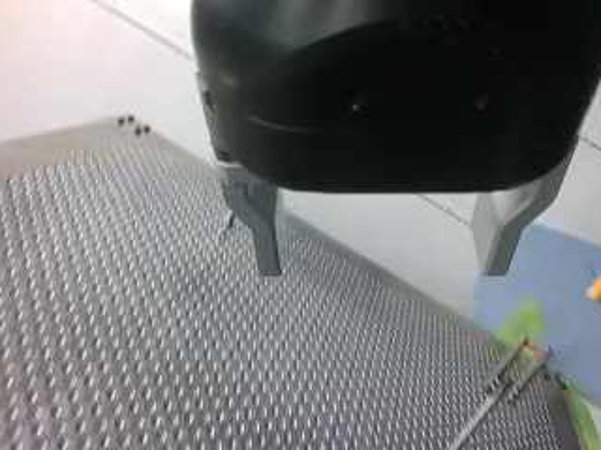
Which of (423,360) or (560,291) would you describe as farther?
(560,291)

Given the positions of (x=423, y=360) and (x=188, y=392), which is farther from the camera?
(x=423, y=360)

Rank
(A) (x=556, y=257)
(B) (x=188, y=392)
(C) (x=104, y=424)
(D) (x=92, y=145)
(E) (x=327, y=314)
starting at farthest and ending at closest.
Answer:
(A) (x=556, y=257), (D) (x=92, y=145), (E) (x=327, y=314), (B) (x=188, y=392), (C) (x=104, y=424)

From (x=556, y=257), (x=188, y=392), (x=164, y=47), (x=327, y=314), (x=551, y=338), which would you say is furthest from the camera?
(x=164, y=47)

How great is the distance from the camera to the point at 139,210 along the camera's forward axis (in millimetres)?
717

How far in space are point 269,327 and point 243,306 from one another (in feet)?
0.13

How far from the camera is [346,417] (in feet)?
1.83

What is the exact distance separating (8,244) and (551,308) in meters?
1.01

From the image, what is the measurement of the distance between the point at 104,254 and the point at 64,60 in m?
1.03

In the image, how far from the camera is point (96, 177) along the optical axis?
2.414ft

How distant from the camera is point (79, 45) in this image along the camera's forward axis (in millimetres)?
1440

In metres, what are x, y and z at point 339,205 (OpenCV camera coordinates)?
(0.094, -0.048, 1.387)

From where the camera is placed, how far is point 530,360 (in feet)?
2.91

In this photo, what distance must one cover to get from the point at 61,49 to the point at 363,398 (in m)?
1.24

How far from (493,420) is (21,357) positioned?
1.719 ft

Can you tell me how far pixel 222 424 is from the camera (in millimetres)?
477

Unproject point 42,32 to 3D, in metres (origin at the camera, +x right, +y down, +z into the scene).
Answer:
(-0.628, -0.469, 1.457)

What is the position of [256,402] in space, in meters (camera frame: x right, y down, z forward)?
(-0.040, 0.162, 0.519)

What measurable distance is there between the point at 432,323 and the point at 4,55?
1.29m

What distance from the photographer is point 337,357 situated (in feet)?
2.11

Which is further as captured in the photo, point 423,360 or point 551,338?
point 551,338

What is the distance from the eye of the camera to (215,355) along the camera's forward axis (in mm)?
549

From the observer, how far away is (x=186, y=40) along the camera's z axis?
140.6cm
